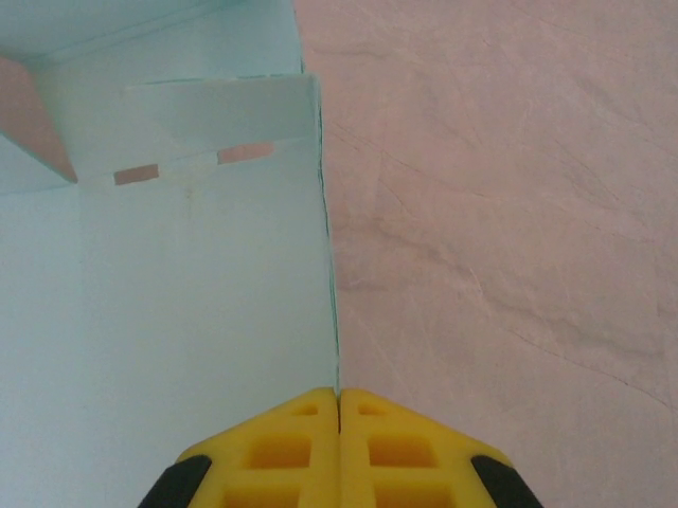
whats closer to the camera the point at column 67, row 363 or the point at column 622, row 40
the point at column 67, row 363

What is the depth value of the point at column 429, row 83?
241 millimeters

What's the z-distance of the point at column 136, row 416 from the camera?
139 millimeters

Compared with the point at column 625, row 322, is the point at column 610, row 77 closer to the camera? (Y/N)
N

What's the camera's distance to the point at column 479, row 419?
183 millimeters

